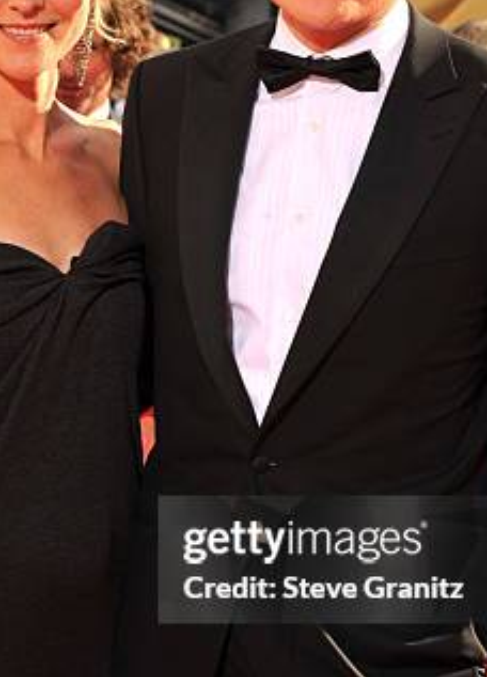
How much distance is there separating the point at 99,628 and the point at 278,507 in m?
0.32

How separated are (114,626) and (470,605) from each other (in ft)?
1.50

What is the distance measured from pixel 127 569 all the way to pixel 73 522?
0.33ft

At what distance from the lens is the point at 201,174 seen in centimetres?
237

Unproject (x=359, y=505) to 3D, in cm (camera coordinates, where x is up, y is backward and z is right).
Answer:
(-19, -229, 13)

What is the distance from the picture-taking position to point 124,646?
2436 mm

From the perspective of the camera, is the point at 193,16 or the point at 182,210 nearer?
the point at 182,210

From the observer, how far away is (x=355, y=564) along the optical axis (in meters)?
2.31

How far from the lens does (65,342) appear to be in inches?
95.0

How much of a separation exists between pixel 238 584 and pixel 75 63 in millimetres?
910

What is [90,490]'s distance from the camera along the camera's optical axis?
242cm

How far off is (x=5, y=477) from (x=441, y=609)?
0.55 m

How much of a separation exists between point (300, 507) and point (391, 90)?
1.67ft

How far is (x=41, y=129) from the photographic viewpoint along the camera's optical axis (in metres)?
2.60

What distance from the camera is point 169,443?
2376 mm

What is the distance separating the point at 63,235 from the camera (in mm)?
2504

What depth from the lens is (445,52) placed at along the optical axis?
239cm

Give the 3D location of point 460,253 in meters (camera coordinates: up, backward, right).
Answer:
(0.10, -2.27, 0.25)

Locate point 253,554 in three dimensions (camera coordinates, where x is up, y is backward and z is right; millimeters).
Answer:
(-252, -2299, 11)

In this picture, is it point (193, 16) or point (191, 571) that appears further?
point (193, 16)

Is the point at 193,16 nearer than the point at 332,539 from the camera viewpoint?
No
